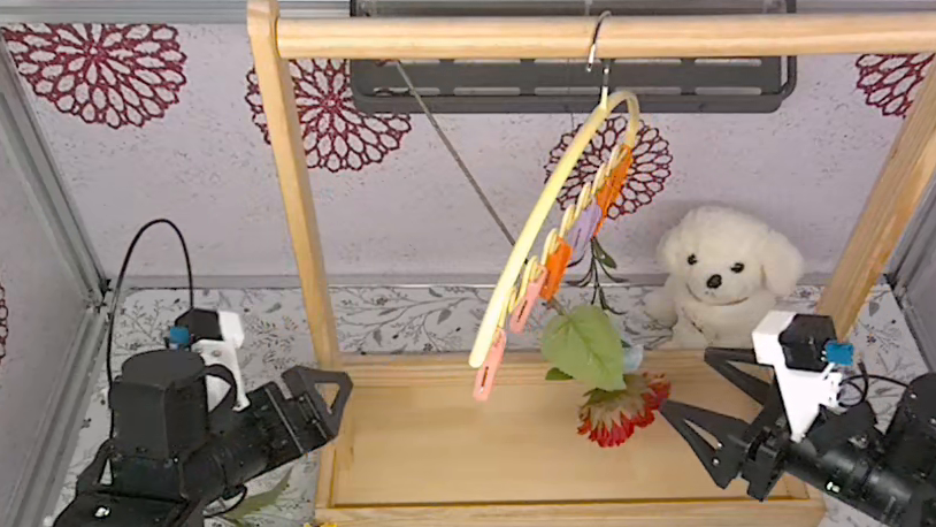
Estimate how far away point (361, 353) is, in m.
1.159
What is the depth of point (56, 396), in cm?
117.3
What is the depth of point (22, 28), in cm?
98.3
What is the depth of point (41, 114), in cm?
106.8
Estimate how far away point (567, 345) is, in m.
0.814
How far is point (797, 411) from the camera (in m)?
0.617
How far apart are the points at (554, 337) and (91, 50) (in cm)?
65.1
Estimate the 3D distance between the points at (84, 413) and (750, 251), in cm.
85.7
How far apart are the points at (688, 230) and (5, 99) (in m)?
0.827
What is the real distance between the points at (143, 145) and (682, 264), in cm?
70.1
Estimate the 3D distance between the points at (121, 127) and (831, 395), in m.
0.906
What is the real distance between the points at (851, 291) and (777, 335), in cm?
27.0
